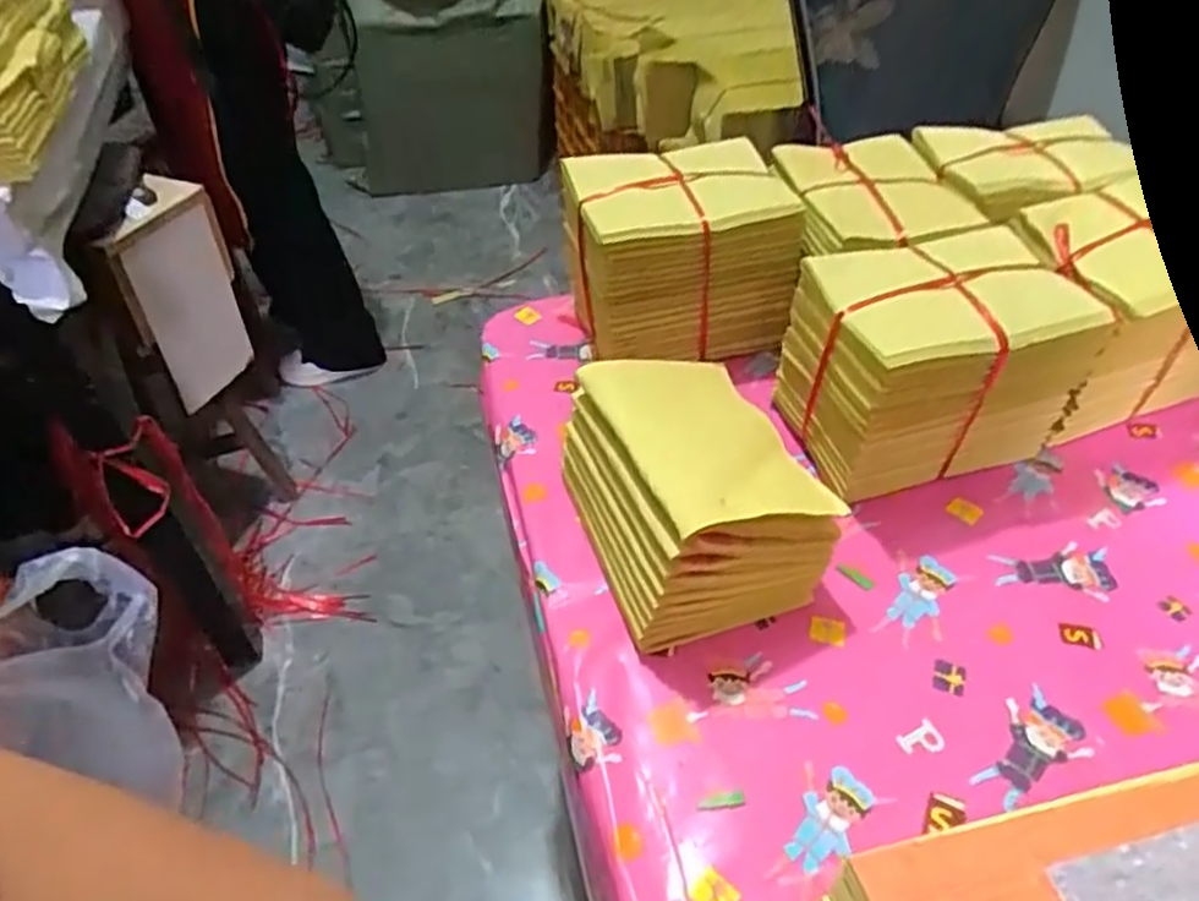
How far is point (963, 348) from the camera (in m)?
0.513
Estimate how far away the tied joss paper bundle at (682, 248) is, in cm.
65.6
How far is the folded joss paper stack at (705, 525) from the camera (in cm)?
52.6
